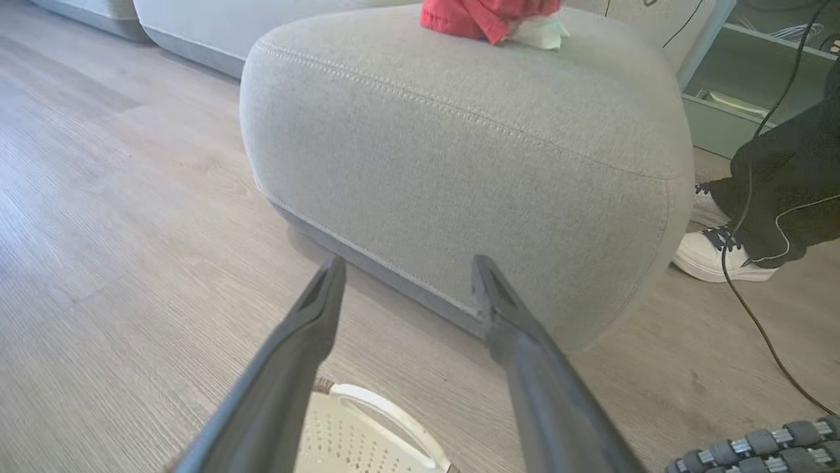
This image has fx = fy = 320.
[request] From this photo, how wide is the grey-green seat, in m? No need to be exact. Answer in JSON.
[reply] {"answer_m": 0.35}
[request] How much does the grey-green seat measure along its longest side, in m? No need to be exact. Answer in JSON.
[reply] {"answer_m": 0.55}
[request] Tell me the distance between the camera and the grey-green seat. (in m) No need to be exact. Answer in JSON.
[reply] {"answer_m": 0.30}
